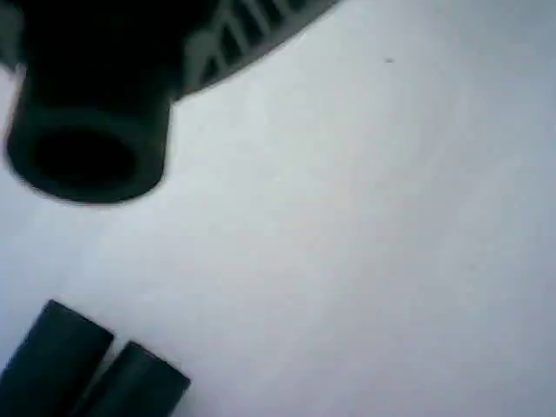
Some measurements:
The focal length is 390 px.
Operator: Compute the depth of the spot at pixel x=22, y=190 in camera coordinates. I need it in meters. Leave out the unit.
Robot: 0.227
